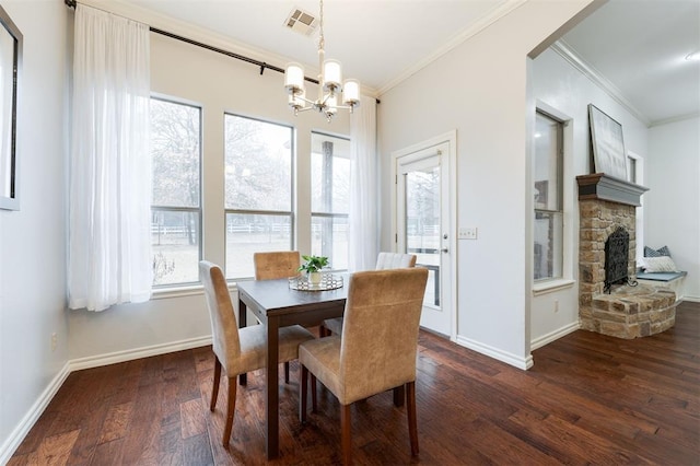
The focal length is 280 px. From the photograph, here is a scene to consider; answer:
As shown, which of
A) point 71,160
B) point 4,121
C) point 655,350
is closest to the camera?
point 4,121

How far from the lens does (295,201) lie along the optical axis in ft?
11.1

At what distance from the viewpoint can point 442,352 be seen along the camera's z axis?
2670 mm

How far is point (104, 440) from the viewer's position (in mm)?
1528

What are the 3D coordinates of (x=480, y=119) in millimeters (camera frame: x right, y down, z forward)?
(1230, -1065, 2676)

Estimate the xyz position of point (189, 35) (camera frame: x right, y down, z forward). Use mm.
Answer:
(-1543, -1902, 2738)

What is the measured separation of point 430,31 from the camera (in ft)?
9.16

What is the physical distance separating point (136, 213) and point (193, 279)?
0.82 metres

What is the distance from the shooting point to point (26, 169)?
1641 millimetres

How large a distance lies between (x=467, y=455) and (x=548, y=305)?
212 centimetres

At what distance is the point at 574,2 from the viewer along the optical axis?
203 centimetres

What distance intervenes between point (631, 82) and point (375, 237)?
401cm

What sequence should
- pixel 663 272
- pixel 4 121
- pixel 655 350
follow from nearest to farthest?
pixel 4 121 → pixel 655 350 → pixel 663 272

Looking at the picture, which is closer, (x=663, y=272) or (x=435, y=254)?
(x=435, y=254)

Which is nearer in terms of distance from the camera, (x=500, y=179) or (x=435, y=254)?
(x=500, y=179)

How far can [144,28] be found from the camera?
248 cm

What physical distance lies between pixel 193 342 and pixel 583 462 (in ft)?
9.86

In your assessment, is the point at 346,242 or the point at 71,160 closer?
the point at 71,160

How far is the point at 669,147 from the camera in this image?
16.0ft

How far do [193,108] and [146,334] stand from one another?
2.22 meters

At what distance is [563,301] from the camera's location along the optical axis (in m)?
3.10

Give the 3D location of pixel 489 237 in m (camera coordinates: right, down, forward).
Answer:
(1.28, 0.05, 2.61)

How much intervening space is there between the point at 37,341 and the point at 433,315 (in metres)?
3.22
